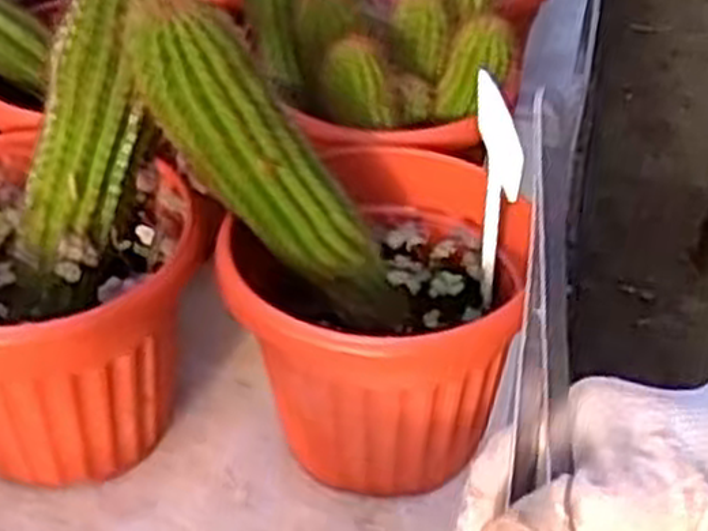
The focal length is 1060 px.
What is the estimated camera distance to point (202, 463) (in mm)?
700

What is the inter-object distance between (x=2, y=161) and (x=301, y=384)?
0.744 feet

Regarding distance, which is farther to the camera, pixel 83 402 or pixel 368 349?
pixel 83 402

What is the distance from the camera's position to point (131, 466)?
69.0 centimetres

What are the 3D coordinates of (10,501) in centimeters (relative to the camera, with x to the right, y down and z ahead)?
(-21.2, 14.7, 67.8)

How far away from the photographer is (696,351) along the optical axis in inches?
58.81

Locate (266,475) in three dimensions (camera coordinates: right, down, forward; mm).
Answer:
(-56, 136, 690)

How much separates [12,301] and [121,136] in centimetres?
11.3

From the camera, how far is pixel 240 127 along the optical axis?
57.3 cm

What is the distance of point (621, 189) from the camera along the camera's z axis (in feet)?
5.742

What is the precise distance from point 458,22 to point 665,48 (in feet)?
5.268

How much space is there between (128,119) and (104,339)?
0.437 ft

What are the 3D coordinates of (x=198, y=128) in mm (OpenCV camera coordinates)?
(-80, -71, 570)

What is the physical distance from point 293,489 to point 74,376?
6.35 inches

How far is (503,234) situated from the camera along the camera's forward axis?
0.649 m

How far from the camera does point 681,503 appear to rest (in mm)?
292

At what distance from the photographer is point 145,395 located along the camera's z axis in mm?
658

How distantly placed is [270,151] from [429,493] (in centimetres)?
24.0

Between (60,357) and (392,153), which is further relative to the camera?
(392,153)

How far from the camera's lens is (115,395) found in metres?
0.636
